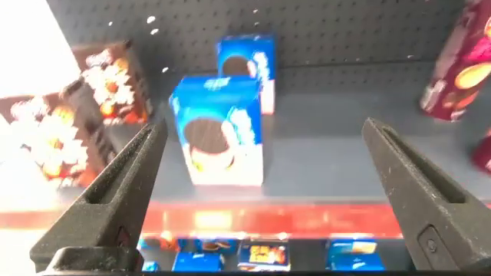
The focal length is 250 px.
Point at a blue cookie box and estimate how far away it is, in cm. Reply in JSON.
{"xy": [192, 261], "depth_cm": 58.6}
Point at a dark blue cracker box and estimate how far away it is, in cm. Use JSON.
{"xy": [244, 50], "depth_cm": 43.2}
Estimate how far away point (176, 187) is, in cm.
34.7
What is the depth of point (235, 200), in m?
0.324
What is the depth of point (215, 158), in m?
0.318
